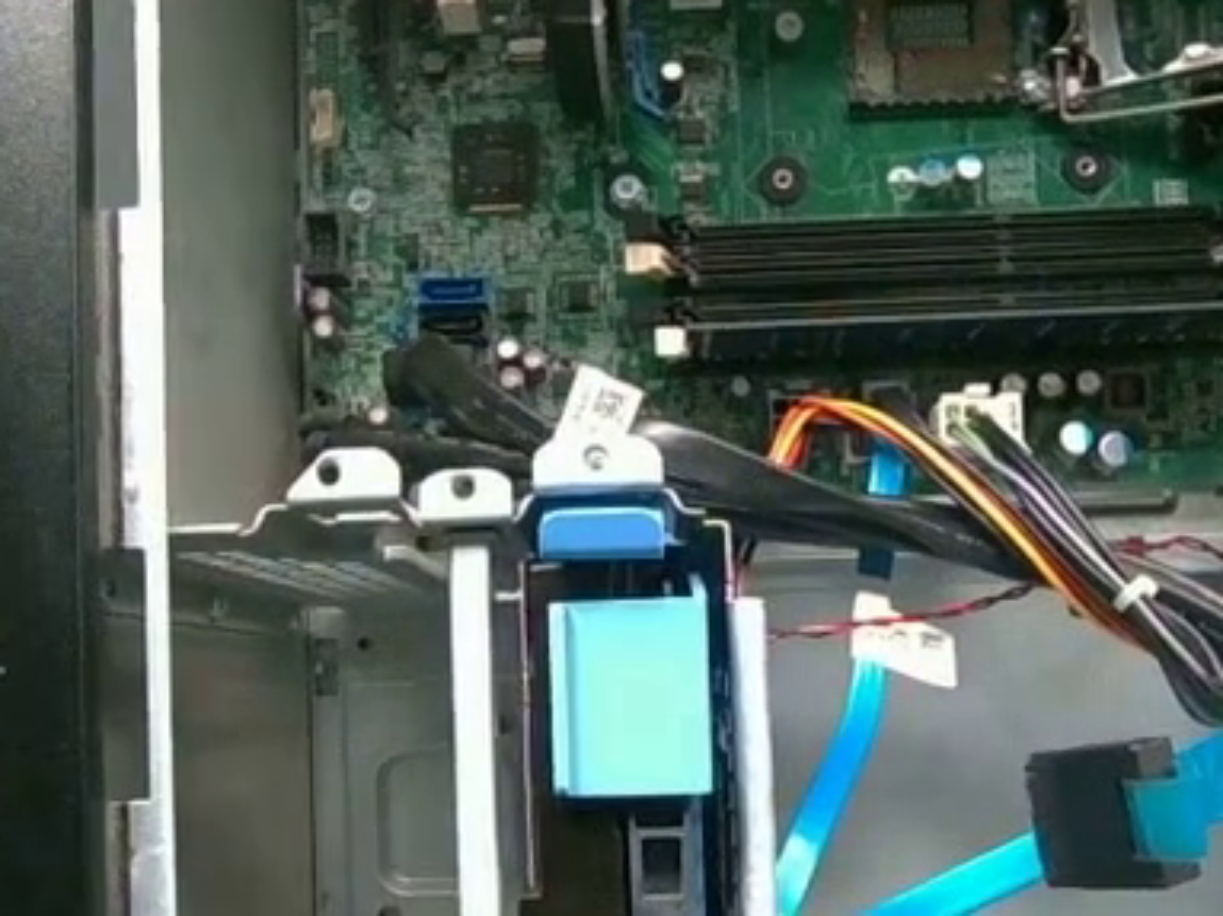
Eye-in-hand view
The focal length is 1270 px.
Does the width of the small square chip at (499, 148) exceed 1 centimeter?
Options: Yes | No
Yes

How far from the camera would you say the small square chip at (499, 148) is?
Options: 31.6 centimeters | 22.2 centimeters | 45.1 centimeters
31.6 centimeters

